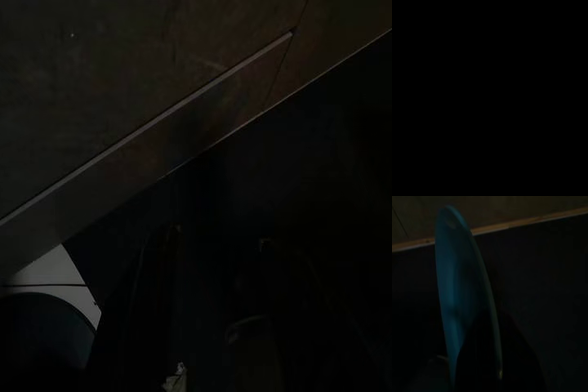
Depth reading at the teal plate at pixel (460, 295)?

7.4 inches

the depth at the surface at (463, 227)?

3.8 inches

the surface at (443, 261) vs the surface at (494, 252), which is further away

the surface at (494, 252)

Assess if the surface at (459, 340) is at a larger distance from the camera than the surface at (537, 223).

no

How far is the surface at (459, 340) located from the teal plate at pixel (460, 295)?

2.0 inches

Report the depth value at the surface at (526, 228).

26.8 inches

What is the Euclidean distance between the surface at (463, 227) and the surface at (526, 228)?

24.9 inches

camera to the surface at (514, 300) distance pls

24.9 inches

